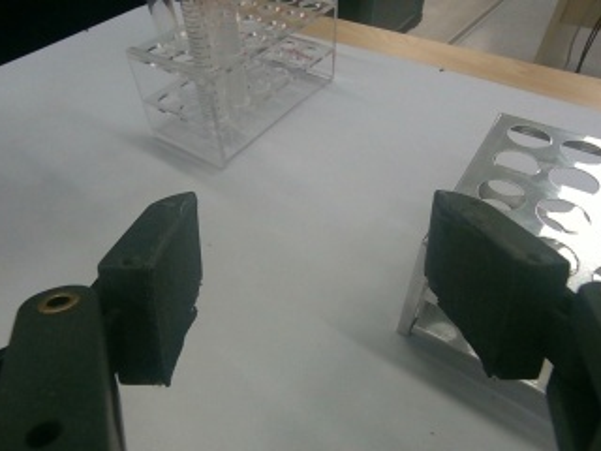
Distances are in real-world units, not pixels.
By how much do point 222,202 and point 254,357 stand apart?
0.12 m

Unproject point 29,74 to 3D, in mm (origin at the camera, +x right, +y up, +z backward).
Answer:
(-285, 159, -414)

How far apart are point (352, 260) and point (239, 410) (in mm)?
104

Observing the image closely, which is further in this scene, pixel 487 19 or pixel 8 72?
pixel 487 19

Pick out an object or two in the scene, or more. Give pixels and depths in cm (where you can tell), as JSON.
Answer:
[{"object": "clear rack", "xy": [230, 79]}, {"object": "metal rack", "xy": [583, 188], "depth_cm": 17.4}]

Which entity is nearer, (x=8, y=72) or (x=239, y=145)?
(x=239, y=145)

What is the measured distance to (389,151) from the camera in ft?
1.02

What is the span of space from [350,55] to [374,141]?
0.14 m

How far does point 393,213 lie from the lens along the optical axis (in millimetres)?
267

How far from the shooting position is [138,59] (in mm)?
280

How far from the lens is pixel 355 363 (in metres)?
0.20

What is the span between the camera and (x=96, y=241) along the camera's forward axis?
10.10 inches

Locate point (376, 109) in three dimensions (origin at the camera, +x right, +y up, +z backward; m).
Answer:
(0.064, 0.098, -0.348)

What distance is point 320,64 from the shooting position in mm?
398

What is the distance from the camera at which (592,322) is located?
0.07 m

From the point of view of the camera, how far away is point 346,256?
0.24 metres

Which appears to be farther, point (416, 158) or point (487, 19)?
point (487, 19)

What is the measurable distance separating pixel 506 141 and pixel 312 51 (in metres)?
0.22
